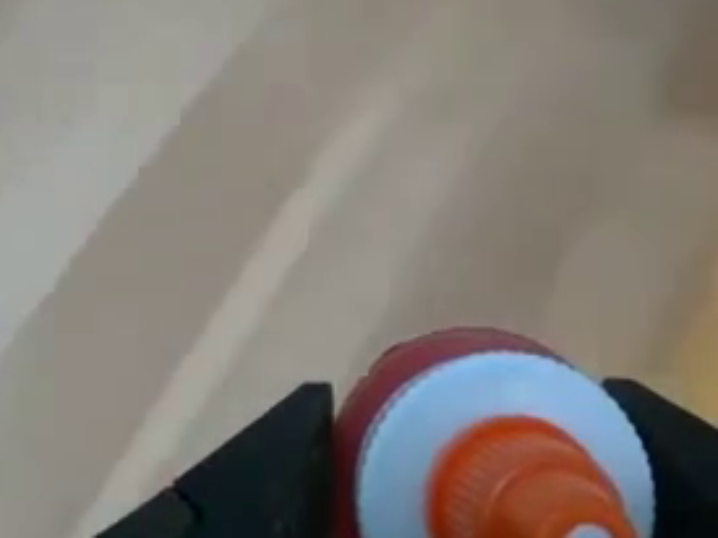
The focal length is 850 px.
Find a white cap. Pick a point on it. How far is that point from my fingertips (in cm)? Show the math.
Where the fingertips would meet: pixel (474, 417), depth ≈ 11.0 cm
White cap: pixel (395, 536), depth ≈ 7.6 cm
Ahead = object depth − fingertip depth = 7.6 − 11.0 = -3.4 cm
Right of the fingertips ≈ -1.0 cm
Down from the fingertips ≈ 0.5 cm
Straight-line distance = √(ahead² + right² + down²) = √((-3.4)² + (-1.0)² + 0.5²) = 3.6 cm
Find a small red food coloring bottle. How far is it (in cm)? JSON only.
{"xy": [494, 494], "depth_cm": 7.0}
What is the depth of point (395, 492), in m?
0.077
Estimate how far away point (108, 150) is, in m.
0.287
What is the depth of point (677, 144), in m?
0.334
